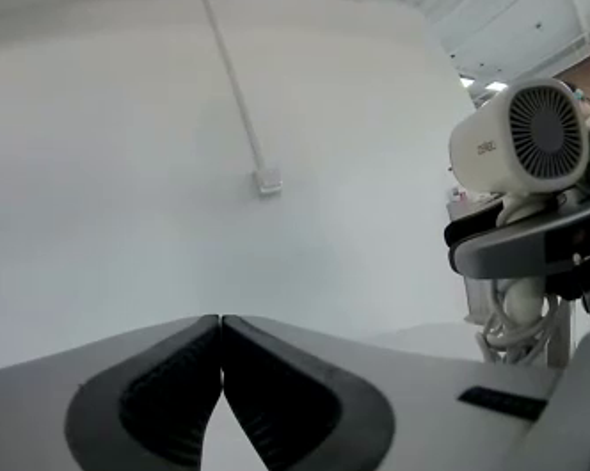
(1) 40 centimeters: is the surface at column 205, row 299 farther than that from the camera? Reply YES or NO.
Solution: YES
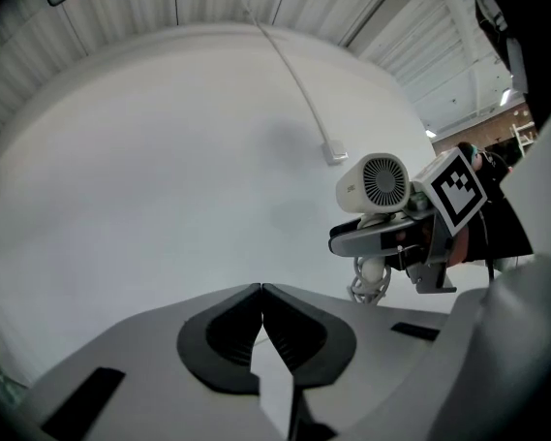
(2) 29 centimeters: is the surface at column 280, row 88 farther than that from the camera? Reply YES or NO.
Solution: YES
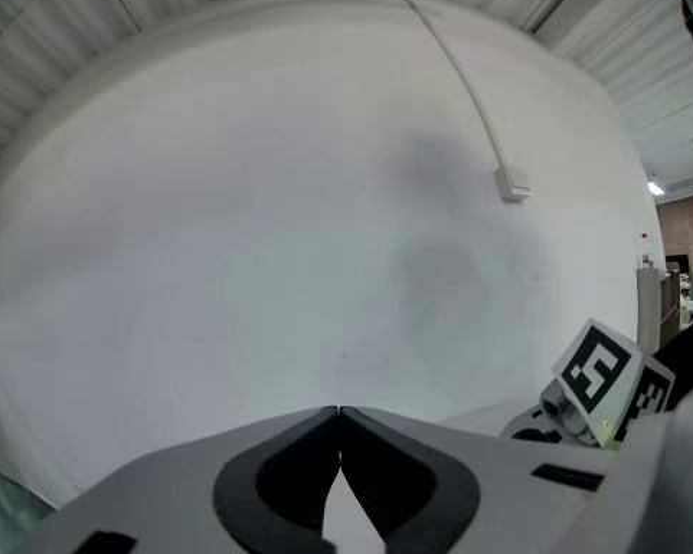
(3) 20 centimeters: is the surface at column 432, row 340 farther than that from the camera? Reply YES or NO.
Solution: YES
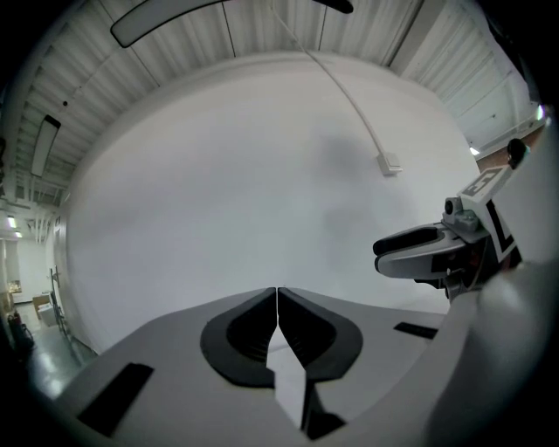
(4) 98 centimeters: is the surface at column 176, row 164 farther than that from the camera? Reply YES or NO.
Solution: NO
